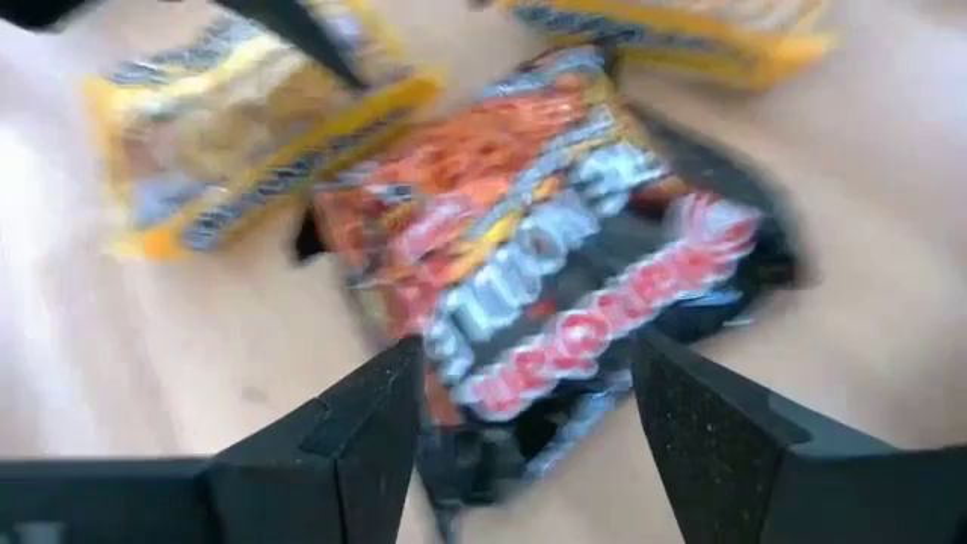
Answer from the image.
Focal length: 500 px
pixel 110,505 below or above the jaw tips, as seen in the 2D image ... below
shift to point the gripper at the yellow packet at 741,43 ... 0.082 meters to the right and 0.071 meters up
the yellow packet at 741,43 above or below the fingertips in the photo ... above
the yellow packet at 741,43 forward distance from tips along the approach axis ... 0.096 meters
